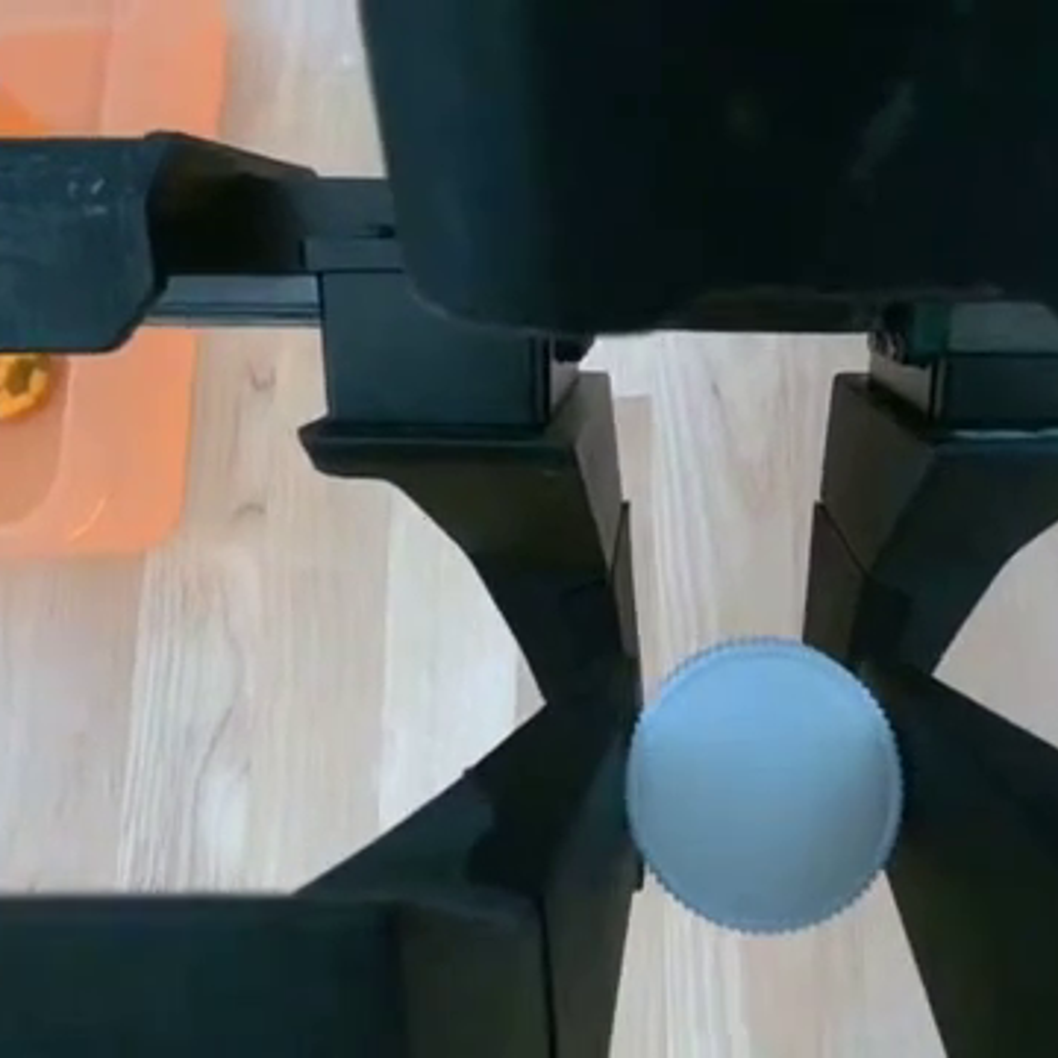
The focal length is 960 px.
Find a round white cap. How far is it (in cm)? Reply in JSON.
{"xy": [762, 750], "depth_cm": 8.8}
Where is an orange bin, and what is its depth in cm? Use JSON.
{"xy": [110, 436], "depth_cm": 30.4}
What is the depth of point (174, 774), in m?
0.325
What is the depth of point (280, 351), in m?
0.356
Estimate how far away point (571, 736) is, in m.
0.084
